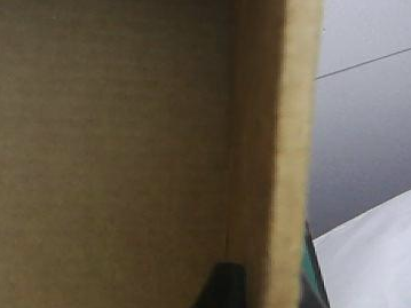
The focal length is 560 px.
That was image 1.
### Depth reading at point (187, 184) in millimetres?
roughly 157 mm

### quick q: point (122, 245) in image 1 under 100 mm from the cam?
no

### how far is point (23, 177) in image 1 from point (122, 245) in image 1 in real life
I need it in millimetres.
roughly 32 mm

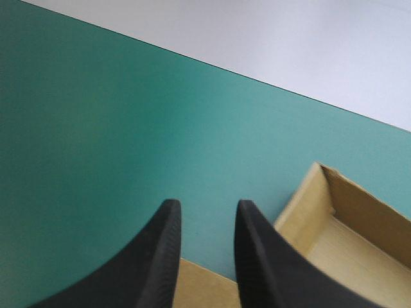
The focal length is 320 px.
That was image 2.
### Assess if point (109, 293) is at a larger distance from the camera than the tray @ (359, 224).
no

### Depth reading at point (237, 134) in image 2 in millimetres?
roughly 568 mm

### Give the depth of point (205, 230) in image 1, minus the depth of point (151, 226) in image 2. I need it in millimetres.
61 mm

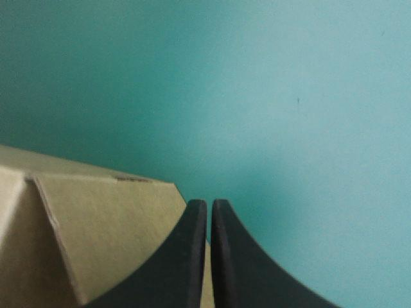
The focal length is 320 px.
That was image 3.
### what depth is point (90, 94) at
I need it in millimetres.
roughly 297 mm

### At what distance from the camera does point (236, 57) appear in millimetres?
roughly 280 mm

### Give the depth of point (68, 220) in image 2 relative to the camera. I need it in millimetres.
roughly 480 mm

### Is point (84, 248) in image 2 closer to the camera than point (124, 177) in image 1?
no

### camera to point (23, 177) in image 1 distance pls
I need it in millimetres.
roughly 157 mm

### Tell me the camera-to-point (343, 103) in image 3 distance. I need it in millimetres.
roughly 261 mm

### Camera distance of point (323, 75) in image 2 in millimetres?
roughly 646 mm

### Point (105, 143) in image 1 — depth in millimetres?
roughly 156 mm

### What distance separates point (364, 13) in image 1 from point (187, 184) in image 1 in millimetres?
roughly 360 mm

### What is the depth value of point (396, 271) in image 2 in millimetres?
roughly 456 mm

